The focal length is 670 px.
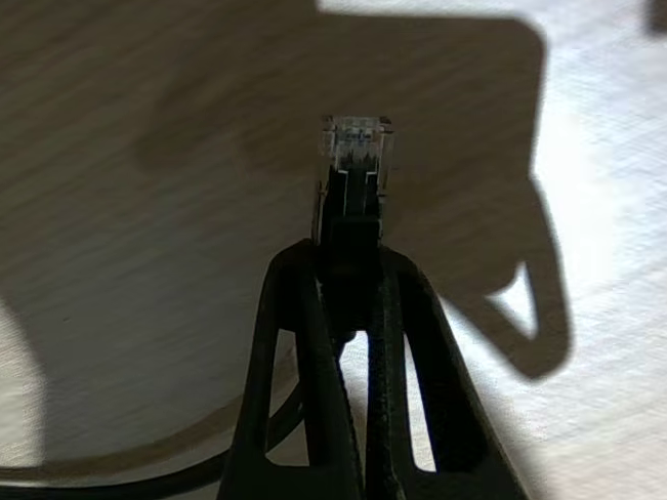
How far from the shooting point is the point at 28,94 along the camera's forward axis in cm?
13.5

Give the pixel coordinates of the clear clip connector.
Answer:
(357, 146)

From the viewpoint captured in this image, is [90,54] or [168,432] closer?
[90,54]

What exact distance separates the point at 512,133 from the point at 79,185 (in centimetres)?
9.2

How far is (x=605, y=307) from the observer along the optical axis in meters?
0.16

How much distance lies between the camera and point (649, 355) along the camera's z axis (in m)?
0.16

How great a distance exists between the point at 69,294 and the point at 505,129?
0.338ft

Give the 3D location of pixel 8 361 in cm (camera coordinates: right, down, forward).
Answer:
(-7.9, 2.7, 15.6)

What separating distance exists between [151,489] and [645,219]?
0.14m

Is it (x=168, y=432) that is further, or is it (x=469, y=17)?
(x=168, y=432)

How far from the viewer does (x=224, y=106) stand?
13.7 cm

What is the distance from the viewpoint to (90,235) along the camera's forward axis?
146 millimetres

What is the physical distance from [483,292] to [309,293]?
0.06 m

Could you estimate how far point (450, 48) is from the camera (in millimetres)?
136

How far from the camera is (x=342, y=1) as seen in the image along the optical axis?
13.1 centimetres

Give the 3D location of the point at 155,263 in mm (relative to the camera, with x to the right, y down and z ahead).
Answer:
(-41, 3, 149)

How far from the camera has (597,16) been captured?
5.33 inches
